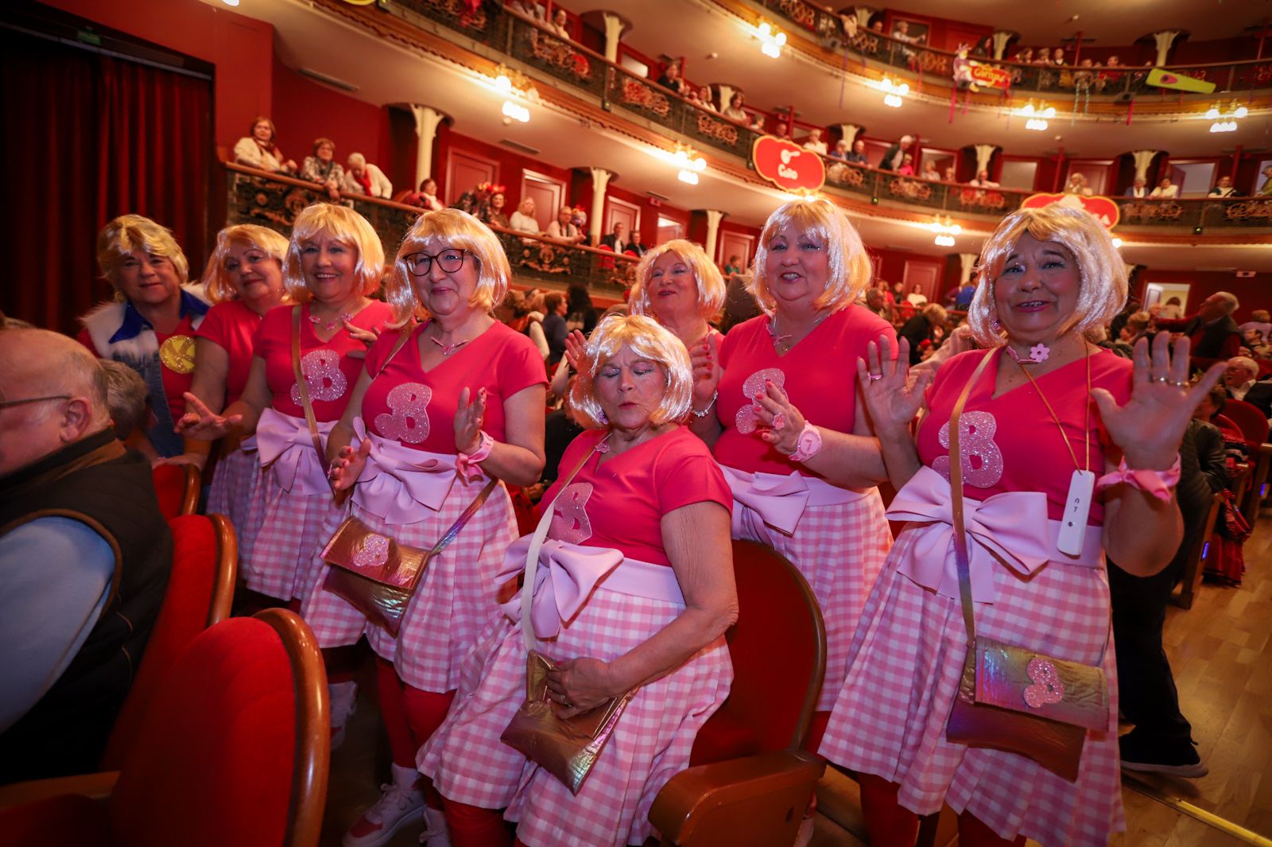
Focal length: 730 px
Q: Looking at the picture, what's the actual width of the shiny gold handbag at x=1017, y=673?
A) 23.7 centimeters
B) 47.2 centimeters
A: A
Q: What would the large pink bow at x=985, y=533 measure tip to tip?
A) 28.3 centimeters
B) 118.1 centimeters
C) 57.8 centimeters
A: A
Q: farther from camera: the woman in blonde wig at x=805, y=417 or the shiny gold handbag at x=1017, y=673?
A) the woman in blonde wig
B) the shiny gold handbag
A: A
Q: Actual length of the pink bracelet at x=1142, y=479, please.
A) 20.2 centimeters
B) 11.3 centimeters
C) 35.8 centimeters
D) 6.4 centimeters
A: B
